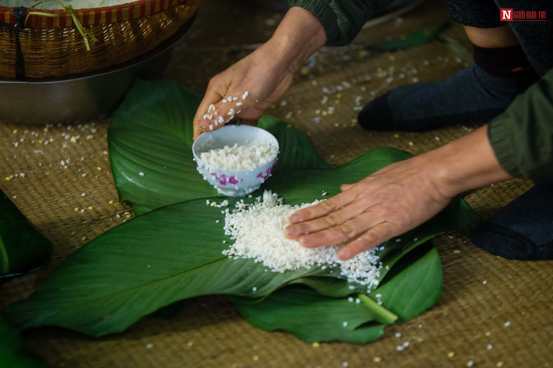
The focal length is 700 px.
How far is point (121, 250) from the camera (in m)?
0.76
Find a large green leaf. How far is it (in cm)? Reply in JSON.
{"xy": [187, 258], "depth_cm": 75.2}
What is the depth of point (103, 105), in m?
0.99
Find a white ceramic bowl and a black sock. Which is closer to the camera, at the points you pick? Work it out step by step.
White ceramic bowl: pixel (234, 177), depth ~ 79.7 cm
Black sock: pixel (454, 95), depth ~ 99.2 cm
Comparison: 79.7 < 99.2
Closer: white ceramic bowl
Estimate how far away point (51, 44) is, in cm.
85.8
